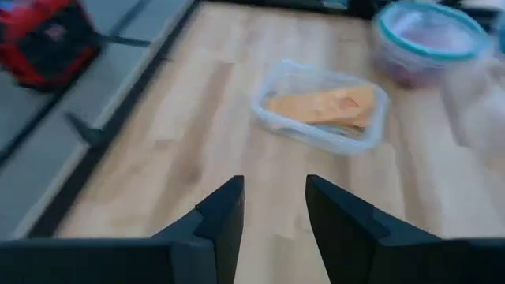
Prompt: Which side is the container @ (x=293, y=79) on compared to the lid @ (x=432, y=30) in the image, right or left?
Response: left

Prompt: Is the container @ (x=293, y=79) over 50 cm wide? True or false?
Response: false

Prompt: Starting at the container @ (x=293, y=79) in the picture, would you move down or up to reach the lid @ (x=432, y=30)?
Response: up

